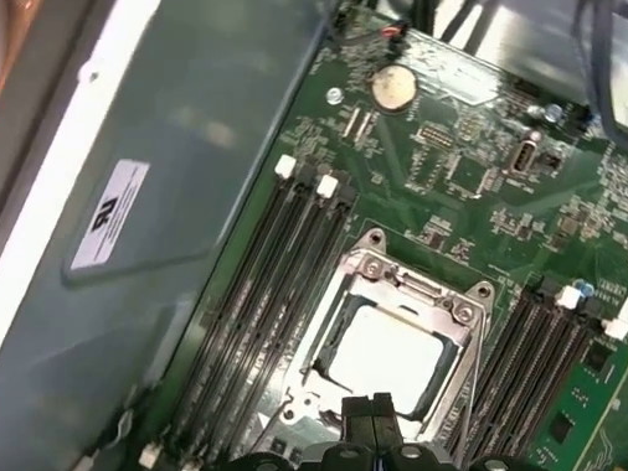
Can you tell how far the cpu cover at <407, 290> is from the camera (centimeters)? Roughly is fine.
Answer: Somewhere near 22 centimeters.
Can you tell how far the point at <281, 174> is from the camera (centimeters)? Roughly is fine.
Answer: Somewhere near 22 centimeters.
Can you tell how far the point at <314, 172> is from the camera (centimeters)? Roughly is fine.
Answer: Somewhere near 22 centimeters.
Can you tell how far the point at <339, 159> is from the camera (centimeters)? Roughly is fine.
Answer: Somewhere near 23 centimeters.
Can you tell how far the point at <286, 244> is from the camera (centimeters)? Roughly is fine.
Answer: Somewhere near 23 centimeters.
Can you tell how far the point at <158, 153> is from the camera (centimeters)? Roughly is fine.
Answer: Somewhere near 14 centimeters.
